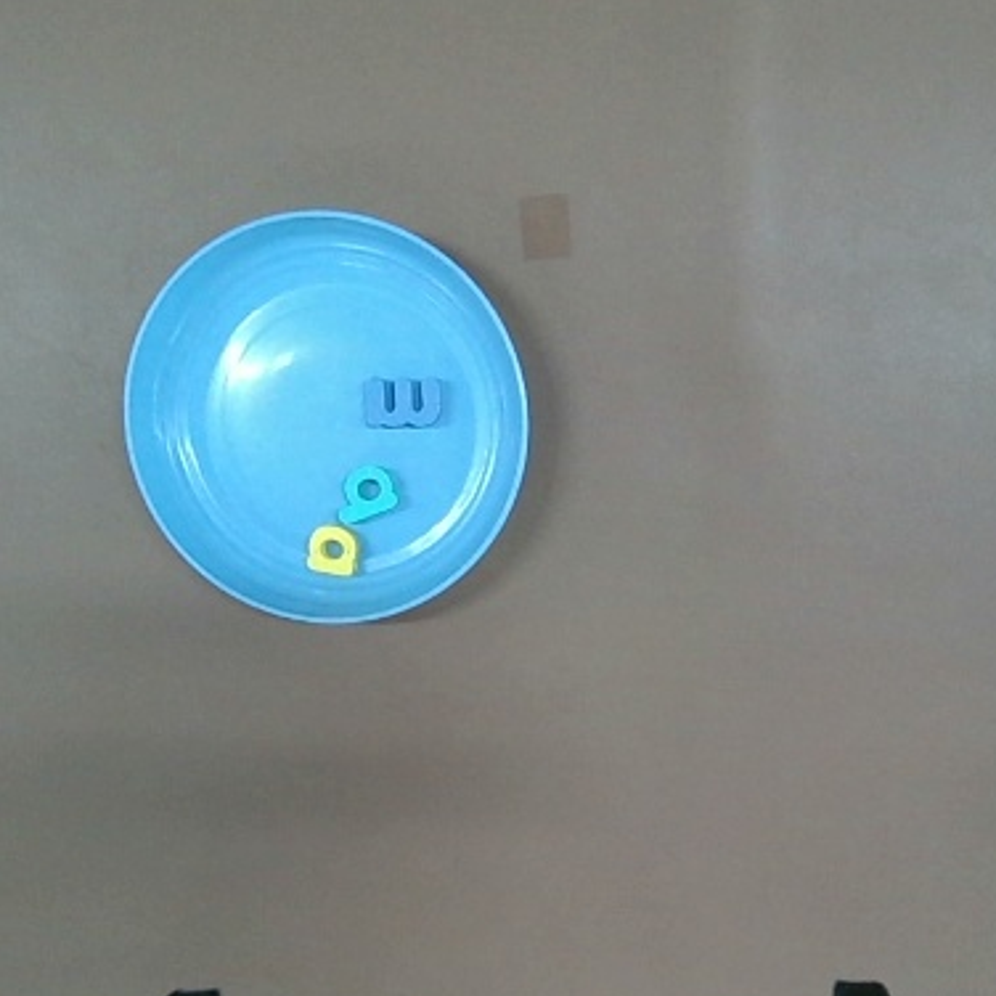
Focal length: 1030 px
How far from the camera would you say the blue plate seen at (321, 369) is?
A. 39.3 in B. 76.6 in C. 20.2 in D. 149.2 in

C.

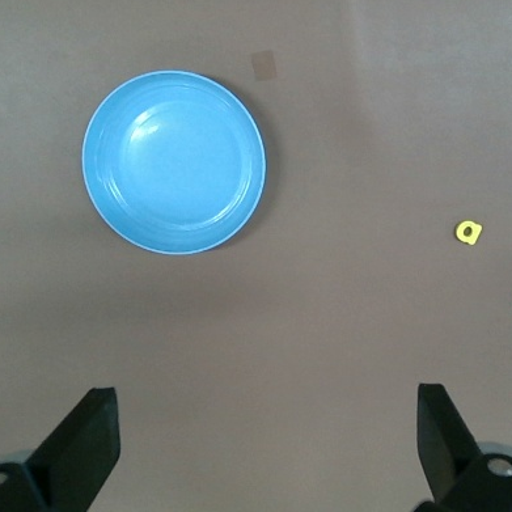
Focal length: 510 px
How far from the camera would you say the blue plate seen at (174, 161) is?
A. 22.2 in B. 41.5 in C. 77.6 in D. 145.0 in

A.

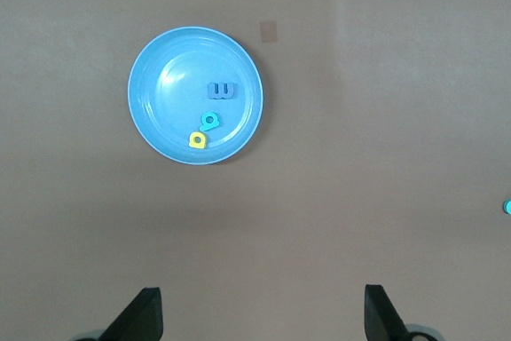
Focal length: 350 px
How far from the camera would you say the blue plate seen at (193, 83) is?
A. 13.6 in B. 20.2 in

B.

